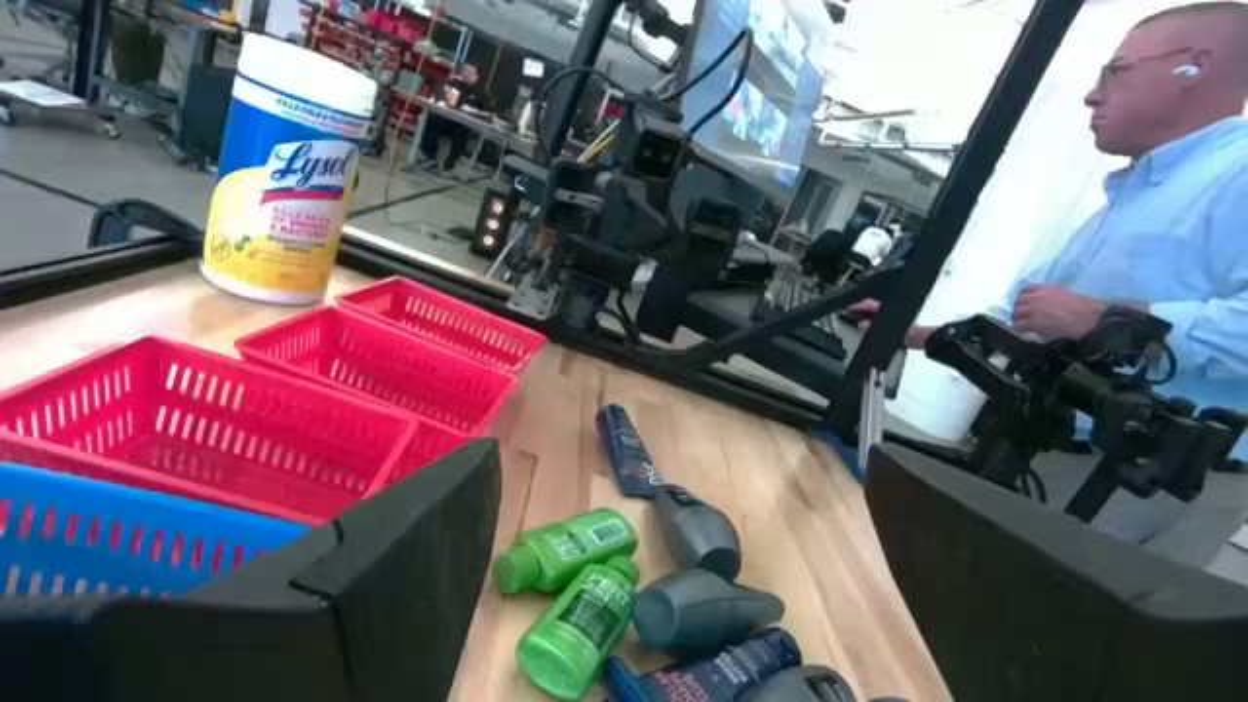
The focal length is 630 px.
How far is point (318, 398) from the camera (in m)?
0.336
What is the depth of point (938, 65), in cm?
330.3
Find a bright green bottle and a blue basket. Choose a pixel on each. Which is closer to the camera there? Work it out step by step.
Bright green bottle: at (566, 646), depth ≈ 27.0 cm
Blue basket: at (98, 537), depth ≈ 23.1 cm
Comparison: 23.1 < 27.0
Answer: blue basket
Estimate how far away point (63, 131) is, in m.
2.698
